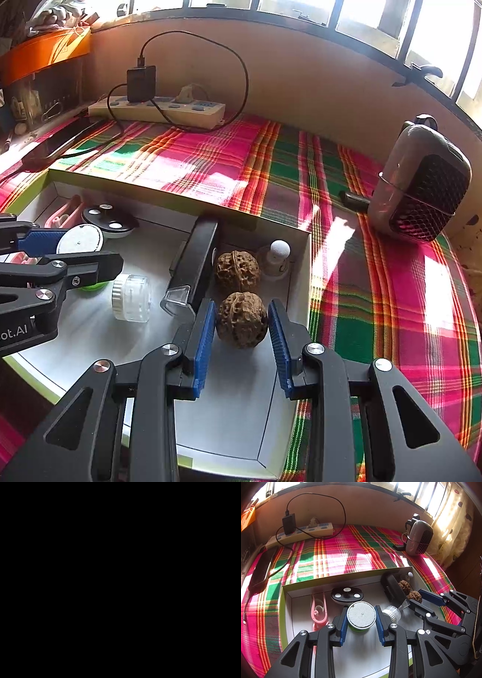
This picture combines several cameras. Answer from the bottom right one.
Question: What's the distance to the white lid at (361, 614) from the camera position?
Answer: About 0.101 metres.

Question: dist the white lid at (361, 614) to the white box at (334, 578)?
Answer: About 0.061 metres.

Question: What's the as-the-crow-flies distance from the pink clip at (318, 610) to the black round disc at (347, 595)?
Answer: About 0.044 metres.

Question: What is the direct line distance between the surface at (331, 547) and the power strip at (301, 532)?
Answer: About 0.128 metres.

Question: camera to the pink clip at (318, 610) distance pls
Answer: About 0.110 metres.

Question: How far off is the power strip at (301, 532) from whoever took this picture?
Answer: About 0.212 metres.

Question: So how far away from us is the black round disc at (347, 595) in this picture?
Answer: About 0.124 metres.

